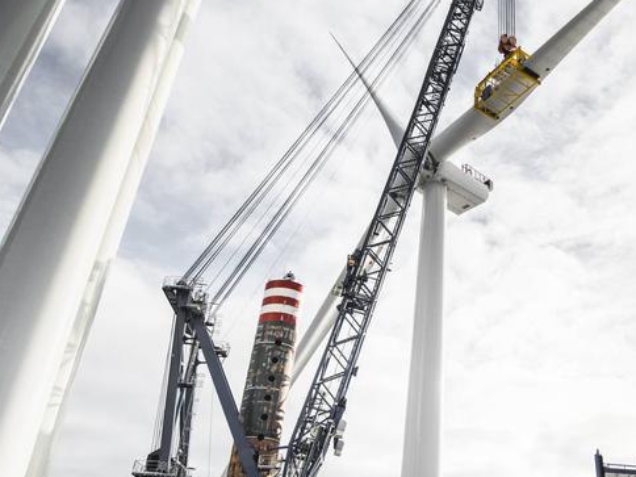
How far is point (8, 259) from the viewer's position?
1217cm

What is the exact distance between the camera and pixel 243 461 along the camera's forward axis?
3316cm

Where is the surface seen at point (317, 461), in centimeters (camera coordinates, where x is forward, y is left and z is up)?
(3493, 3, -1320)

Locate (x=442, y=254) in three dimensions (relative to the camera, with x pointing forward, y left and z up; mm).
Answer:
(37039, -7827, -993)

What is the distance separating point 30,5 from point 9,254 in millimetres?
5319

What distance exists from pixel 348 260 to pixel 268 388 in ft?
32.2

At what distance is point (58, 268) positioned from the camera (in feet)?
40.4

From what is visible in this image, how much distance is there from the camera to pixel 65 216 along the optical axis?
12.6 metres

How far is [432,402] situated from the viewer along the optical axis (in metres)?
32.6

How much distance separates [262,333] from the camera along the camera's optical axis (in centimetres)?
3777

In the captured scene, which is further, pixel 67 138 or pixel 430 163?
pixel 430 163

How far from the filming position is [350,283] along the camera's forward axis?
3893 cm

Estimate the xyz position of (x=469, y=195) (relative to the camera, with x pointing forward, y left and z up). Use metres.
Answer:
(43.97, -11.37, 3.24)

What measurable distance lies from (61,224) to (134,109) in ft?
11.1

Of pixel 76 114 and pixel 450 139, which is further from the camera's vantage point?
pixel 450 139

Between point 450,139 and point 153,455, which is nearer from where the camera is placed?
point 153,455

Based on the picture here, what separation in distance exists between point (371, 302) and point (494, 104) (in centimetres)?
1578

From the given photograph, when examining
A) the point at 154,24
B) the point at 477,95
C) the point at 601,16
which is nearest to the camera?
the point at 154,24

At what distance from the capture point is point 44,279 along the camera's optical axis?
12127 millimetres

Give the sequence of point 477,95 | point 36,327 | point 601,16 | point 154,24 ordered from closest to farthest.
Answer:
point 36,327, point 154,24, point 601,16, point 477,95

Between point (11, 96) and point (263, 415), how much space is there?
27227mm

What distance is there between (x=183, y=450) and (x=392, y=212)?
2056 centimetres

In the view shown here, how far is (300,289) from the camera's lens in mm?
39809
